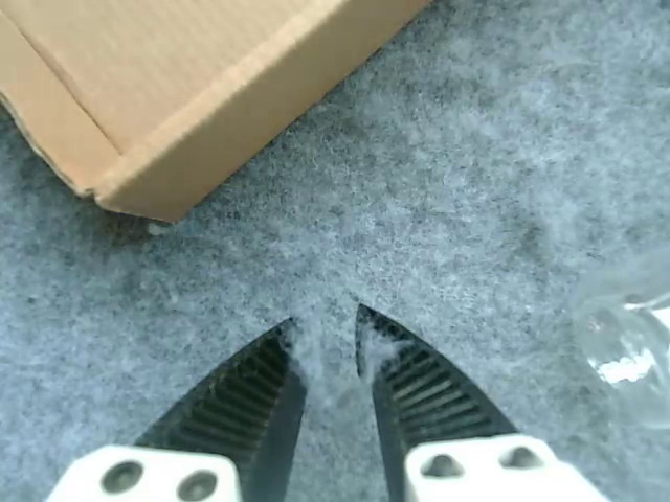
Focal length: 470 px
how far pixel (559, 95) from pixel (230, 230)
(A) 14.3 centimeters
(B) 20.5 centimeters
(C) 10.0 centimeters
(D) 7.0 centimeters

(C) 10.0 centimeters

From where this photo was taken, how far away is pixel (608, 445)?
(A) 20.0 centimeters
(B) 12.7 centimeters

(B) 12.7 centimeters

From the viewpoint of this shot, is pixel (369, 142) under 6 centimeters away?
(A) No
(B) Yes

(A) No

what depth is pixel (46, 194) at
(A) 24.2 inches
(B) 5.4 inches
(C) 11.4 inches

(B) 5.4 inches

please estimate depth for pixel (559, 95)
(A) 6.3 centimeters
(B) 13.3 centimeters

(B) 13.3 centimeters

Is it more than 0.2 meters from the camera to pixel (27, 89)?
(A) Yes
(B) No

(B) No

